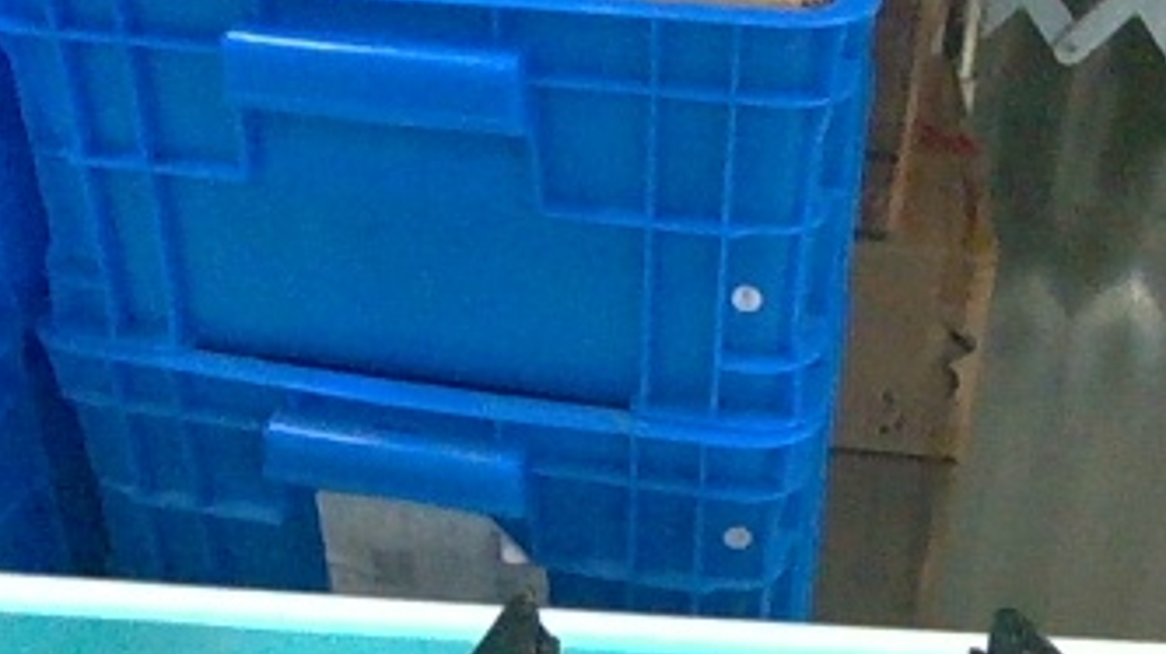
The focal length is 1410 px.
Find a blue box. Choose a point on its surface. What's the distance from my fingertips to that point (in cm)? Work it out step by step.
Where the fingertips would meet: pixel (754, 647), depth: about 10.1 cm
Blue box: pixel (653, 515), depth: about 55.1 cm
Forward = object depth - fingertip depth = 55.1 - 10.1 = 45.0 cm
Right of the fingertips: about 0.0 cm
Down from the fingertips: about 5.0 cm
Distance = sqrt(forward^2 + right^2 + down^2) = sqrt(45.0^2 + 0.0^2 + 5.0^2) = 45.3 cm
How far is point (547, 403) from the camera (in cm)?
53.8
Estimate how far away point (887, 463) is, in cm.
103.3
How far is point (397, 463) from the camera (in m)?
0.55
